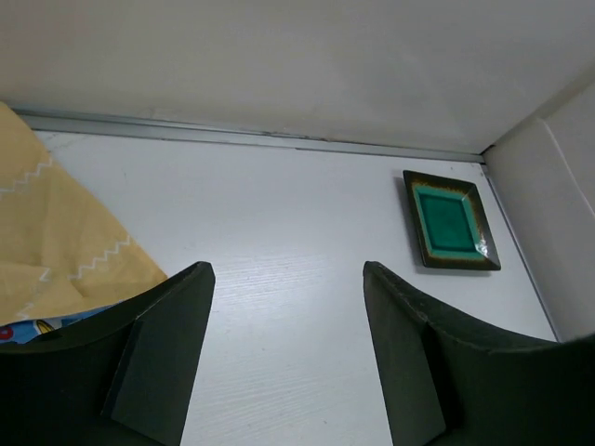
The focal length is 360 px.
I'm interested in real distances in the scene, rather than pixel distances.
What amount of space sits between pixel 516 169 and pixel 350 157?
1.514 ft

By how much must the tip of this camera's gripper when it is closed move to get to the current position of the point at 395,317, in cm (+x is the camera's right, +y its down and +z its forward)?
(3.2, 0.8, -5.0)

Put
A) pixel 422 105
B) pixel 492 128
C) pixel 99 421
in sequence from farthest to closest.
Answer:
pixel 492 128 → pixel 422 105 → pixel 99 421

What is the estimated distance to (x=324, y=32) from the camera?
0.492 meters

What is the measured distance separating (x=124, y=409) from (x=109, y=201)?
47.1cm

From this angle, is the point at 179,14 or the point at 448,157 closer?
the point at 179,14

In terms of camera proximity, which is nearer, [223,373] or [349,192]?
[223,373]

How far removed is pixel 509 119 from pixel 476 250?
0.328 meters

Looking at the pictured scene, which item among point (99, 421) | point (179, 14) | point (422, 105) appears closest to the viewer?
point (99, 421)

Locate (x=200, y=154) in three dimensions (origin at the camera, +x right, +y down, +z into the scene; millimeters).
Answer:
(-158, -116, 574)

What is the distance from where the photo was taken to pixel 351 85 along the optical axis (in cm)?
60.2

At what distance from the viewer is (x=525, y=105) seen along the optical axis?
0.788m

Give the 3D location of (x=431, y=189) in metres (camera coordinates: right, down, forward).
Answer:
(0.274, -0.081, 0.754)

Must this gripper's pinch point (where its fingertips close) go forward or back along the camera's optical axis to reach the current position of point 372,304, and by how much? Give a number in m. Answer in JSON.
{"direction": "back", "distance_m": 0.019}

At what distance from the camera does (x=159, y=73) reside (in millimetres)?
489

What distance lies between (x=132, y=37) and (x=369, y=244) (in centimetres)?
46.7

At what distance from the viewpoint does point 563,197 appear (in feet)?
2.603

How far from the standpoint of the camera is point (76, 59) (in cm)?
44.0

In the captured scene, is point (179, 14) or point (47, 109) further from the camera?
point (47, 109)

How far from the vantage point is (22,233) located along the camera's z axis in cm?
42.1

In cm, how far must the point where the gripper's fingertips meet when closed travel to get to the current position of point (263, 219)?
42.9

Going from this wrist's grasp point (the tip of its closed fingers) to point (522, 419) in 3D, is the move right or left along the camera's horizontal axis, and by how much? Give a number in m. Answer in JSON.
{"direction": "right", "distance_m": 0.037}

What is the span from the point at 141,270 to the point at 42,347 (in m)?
0.432

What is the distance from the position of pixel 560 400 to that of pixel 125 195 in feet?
1.748

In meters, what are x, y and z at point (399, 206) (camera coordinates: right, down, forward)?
(0.196, -0.042, 0.718)

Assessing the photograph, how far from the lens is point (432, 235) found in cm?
70.9

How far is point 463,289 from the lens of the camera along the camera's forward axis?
70.4 centimetres
